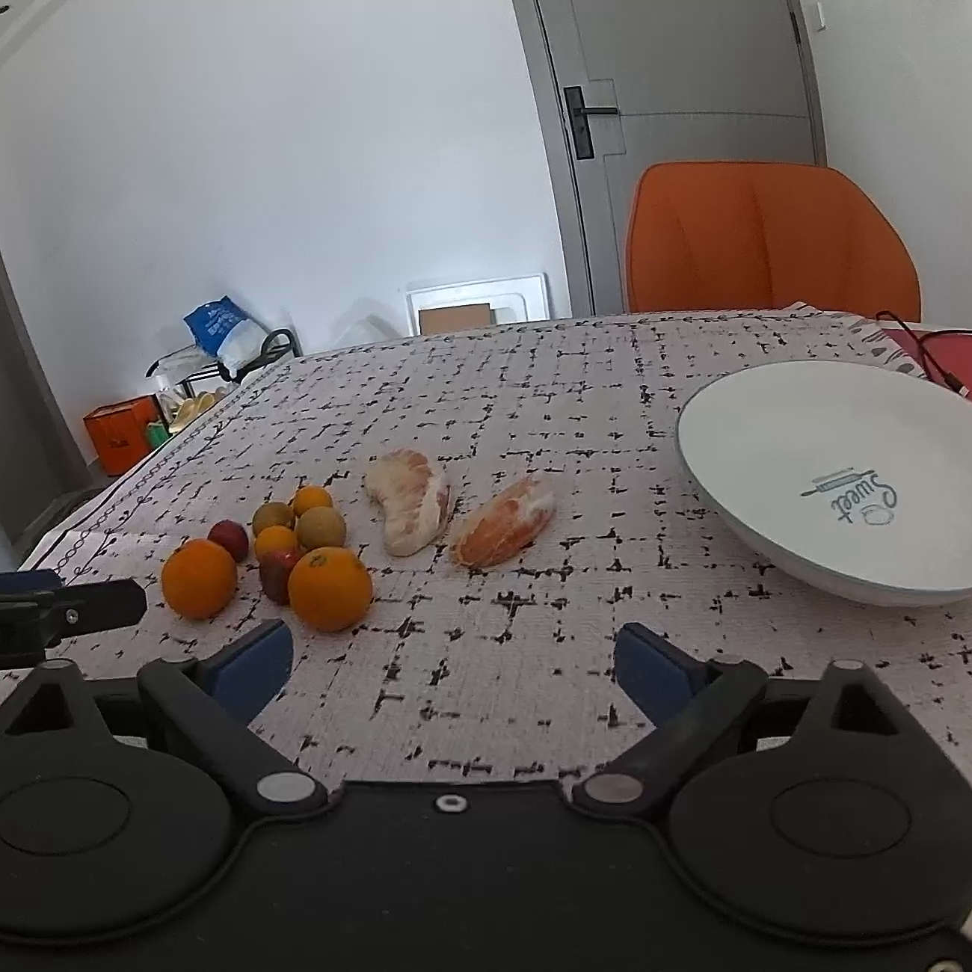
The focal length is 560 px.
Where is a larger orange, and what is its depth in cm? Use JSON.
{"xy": [330, 585], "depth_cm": 23.7}
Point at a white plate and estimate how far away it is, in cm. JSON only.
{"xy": [874, 484], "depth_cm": 23.7}
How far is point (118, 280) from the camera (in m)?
2.00
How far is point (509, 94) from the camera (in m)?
1.36
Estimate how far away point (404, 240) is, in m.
1.72
